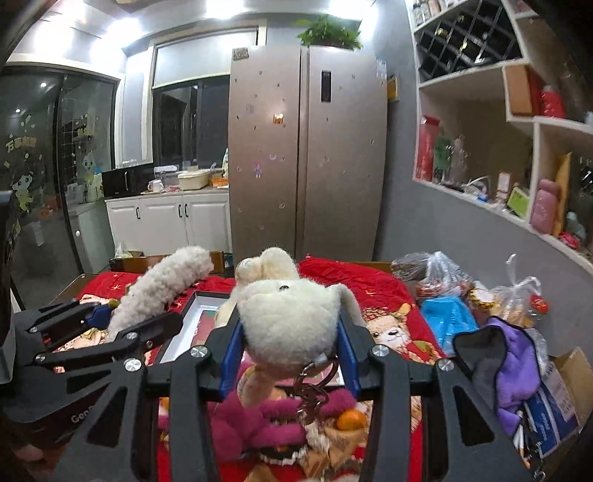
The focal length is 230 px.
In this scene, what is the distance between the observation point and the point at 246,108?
3.430 ft

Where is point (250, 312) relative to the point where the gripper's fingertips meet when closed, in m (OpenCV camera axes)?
(-0.020, -0.007, -0.027)

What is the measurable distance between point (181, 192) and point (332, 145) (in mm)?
1207

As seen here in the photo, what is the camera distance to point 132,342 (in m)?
0.097

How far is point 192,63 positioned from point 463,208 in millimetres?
2399

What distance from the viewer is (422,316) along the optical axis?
43.0 cm

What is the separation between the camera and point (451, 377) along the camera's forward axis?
0.055 metres

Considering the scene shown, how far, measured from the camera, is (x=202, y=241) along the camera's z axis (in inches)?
70.80

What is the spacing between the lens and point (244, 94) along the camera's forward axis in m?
1.010

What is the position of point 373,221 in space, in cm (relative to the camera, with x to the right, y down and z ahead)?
(51.1, -16.2, 132.5)

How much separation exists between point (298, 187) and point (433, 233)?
747 mm

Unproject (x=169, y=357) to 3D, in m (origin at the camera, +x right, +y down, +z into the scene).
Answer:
(-0.213, 0.192, 0.326)

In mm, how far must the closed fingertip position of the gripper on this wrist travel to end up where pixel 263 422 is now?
181

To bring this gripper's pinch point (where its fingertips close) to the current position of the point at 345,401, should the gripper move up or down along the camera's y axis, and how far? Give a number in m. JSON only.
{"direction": "down", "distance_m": 0.172}

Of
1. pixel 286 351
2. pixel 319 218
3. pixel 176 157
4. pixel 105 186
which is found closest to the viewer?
pixel 286 351

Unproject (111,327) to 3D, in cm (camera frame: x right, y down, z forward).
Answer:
(-12.8, 5.7, 11.8)

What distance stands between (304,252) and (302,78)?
103.3 centimetres

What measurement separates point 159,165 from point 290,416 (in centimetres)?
237.8

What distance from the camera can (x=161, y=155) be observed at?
1.916 meters

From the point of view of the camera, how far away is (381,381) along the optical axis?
61 millimetres

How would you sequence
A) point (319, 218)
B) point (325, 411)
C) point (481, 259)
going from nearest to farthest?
point (325, 411)
point (481, 259)
point (319, 218)

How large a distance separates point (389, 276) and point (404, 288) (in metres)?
0.065

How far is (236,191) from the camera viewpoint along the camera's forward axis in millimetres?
1241

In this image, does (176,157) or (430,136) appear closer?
(430,136)

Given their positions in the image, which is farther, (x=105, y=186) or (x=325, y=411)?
(x=105, y=186)

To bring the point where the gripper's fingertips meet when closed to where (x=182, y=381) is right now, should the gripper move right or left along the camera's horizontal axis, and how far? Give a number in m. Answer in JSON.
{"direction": "left", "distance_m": 0.036}
